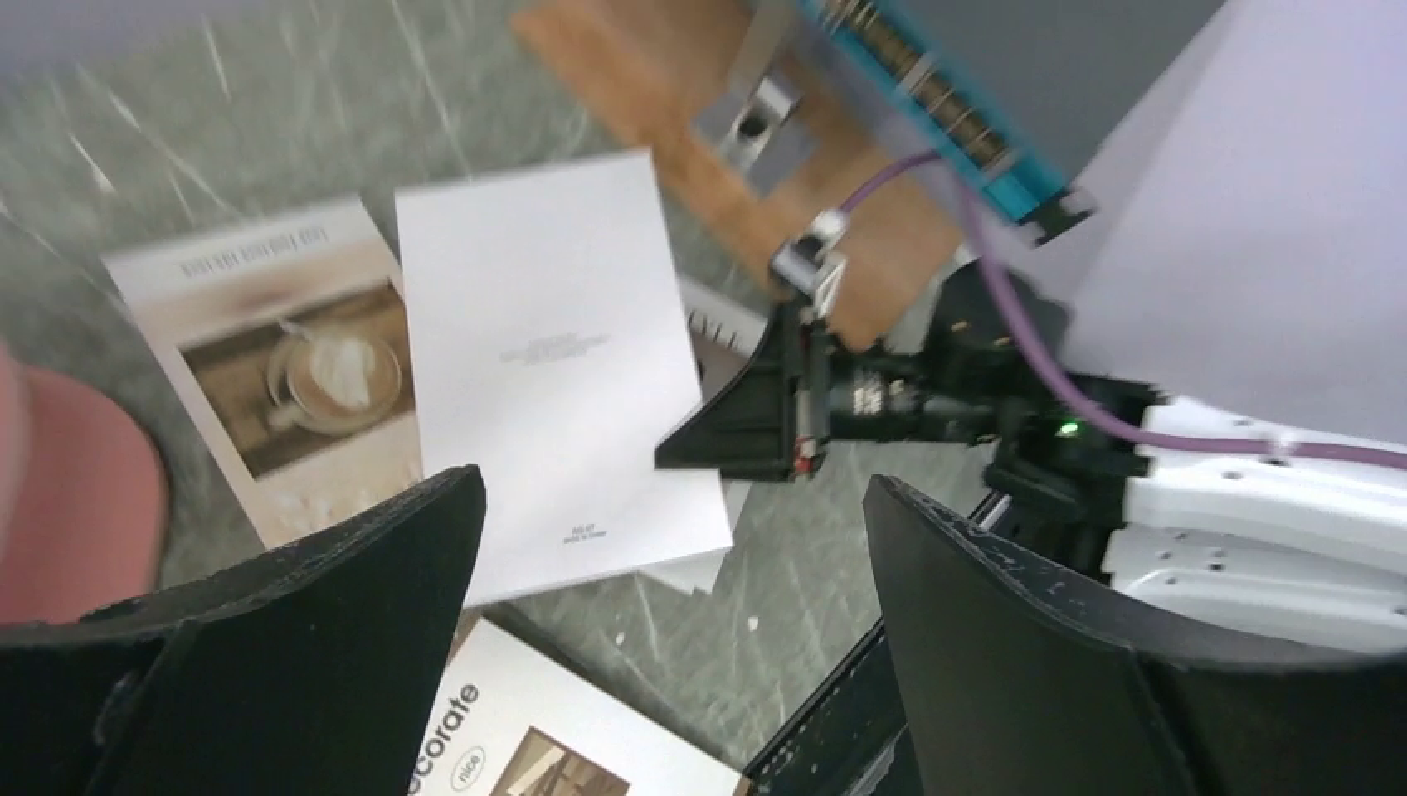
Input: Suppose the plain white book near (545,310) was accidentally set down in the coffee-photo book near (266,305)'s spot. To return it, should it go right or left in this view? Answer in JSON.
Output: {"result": "right"}
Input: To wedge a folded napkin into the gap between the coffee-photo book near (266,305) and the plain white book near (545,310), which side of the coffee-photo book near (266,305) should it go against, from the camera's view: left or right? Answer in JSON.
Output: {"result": "right"}
